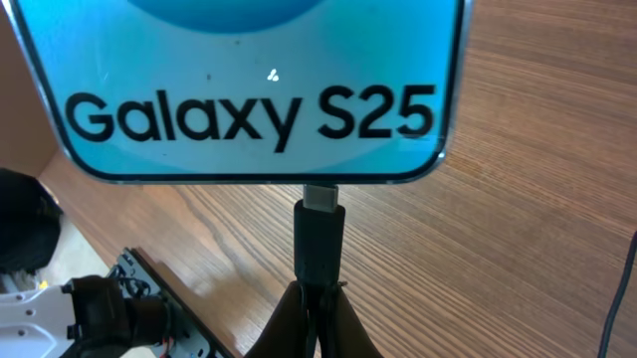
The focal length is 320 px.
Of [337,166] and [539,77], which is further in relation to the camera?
[539,77]

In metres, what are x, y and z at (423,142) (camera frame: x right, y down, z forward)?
(0.020, -0.007, 0.061)

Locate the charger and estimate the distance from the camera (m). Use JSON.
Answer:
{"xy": [318, 237], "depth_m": 0.082}

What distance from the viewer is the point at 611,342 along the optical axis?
285 mm

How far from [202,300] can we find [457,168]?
0.389 metres

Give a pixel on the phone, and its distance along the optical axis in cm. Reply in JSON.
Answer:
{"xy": [249, 60], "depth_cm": 5.9}

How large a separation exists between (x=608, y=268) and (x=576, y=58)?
233 millimetres

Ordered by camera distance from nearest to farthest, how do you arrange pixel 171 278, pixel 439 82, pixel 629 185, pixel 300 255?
1. pixel 439 82
2. pixel 300 255
3. pixel 629 185
4. pixel 171 278

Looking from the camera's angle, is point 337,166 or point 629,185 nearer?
point 337,166

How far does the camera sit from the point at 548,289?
1.025 feet

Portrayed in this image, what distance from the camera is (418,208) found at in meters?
0.384

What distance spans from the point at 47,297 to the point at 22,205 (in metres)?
2.123

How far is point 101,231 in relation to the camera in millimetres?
595

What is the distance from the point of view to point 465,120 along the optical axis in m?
0.393

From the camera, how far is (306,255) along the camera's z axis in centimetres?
8.5

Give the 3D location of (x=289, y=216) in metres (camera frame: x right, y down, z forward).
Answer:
(-0.036, 0.053, 0.449)

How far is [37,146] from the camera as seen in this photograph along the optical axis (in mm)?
721

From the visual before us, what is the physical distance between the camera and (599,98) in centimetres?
34.4
